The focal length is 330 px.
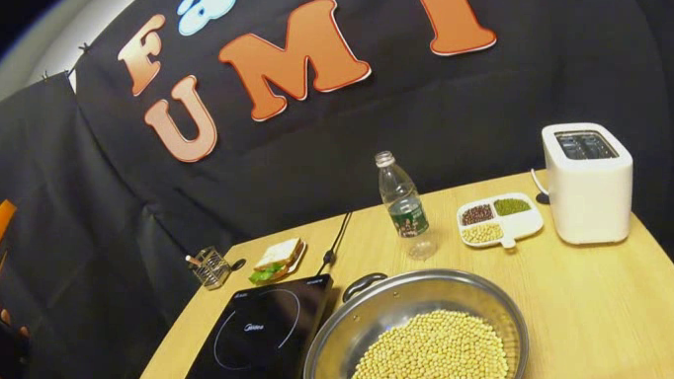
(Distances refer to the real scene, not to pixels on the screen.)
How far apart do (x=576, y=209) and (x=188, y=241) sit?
3.570 ft

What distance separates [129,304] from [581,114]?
1558 mm

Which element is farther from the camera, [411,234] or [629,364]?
[411,234]

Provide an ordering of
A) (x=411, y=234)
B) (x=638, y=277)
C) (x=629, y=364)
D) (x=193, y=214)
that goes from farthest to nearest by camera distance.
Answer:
(x=193, y=214), (x=411, y=234), (x=638, y=277), (x=629, y=364)

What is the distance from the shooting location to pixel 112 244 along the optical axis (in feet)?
3.03

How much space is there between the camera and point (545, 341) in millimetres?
273

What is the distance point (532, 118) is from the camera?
629 mm

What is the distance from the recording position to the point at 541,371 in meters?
0.24

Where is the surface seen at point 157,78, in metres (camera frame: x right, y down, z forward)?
(-0.514, -0.407, 0.786)

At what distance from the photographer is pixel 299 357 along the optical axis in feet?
1.22

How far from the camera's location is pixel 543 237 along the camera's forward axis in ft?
1.43

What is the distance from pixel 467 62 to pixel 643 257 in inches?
20.67

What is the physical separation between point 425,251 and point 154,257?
95.2 centimetres

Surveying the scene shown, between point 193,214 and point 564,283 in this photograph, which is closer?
point 564,283

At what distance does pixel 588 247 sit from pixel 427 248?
0.26m

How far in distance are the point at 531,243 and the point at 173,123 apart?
3.078ft

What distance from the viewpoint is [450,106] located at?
0.67 metres

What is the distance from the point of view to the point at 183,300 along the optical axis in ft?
3.61

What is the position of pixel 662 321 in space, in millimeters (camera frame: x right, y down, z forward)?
(362, 129, 197)

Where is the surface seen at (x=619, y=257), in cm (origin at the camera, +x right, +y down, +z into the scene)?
(39.0, 7.3, 32.2)

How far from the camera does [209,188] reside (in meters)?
0.95

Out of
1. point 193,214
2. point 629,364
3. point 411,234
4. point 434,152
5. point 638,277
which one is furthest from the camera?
point 193,214

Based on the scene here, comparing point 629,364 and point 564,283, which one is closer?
point 629,364
